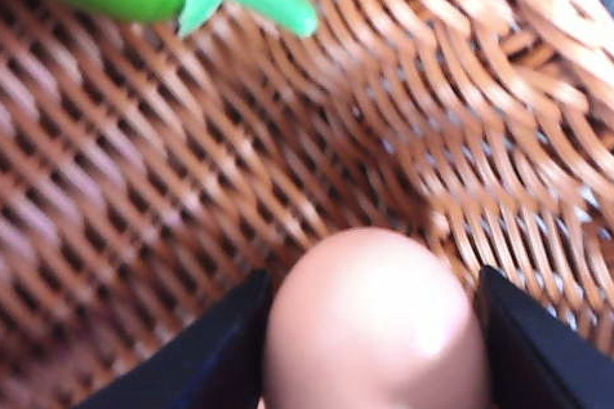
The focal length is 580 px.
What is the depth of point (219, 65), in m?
0.129
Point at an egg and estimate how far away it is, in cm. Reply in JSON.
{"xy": [377, 363], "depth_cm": 9.1}
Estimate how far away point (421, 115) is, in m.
0.125
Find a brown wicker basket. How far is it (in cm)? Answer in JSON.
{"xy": [468, 107], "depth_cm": 11.9}
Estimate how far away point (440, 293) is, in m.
0.101
